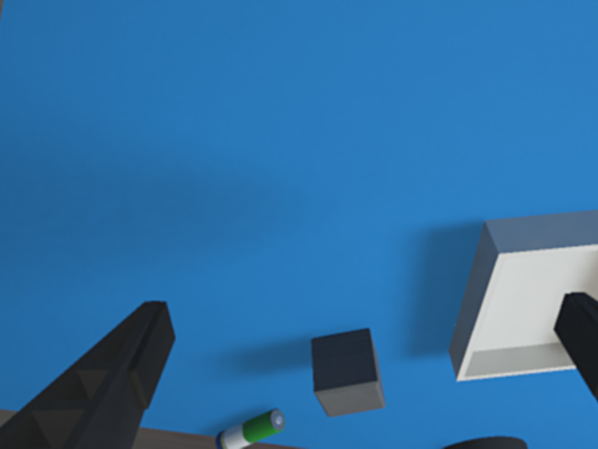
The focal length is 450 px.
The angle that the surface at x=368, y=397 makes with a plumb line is 90°.
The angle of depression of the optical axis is 44°.
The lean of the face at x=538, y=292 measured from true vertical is 90°.
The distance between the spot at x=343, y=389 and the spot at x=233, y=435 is 125 mm.
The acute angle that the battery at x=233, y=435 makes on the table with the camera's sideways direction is 41°.
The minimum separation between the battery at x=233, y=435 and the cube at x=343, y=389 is 62 mm.
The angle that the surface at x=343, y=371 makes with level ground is 90°.
